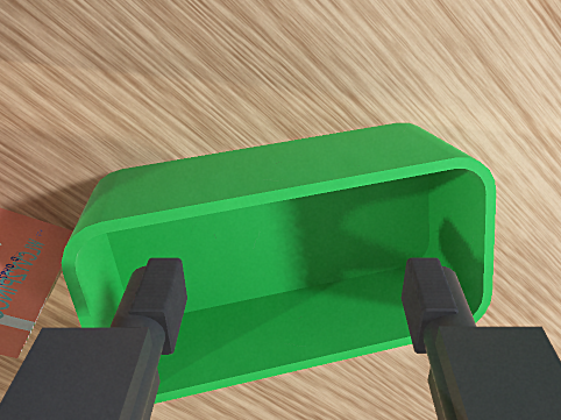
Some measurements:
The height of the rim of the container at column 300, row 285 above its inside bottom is 5 centimetres.
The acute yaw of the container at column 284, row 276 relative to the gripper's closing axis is 7°.
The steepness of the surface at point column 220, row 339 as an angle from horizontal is 90°.
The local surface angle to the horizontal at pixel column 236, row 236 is 0°.
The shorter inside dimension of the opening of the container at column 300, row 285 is 6 centimetres.
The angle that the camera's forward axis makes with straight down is 24°.
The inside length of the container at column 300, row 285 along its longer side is 13 centimetres.
